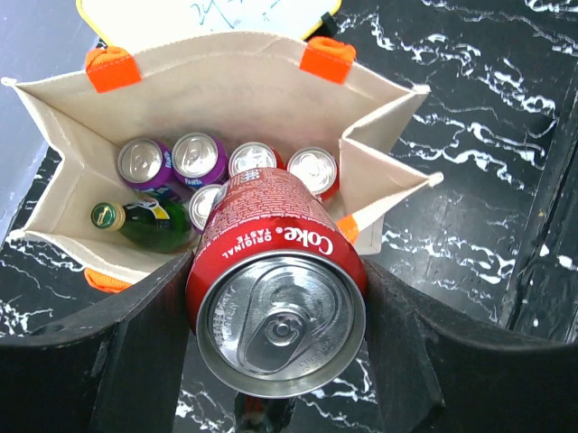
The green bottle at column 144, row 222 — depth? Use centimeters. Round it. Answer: 38 cm
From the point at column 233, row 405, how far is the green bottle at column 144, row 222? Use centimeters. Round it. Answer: 28 cm
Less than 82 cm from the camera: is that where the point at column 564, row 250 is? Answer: Yes
